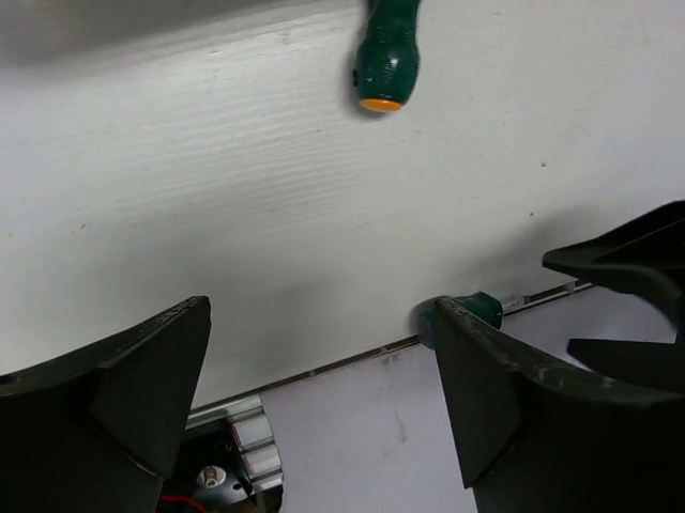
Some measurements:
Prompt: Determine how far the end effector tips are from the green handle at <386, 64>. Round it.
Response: Looks like 5 inches.

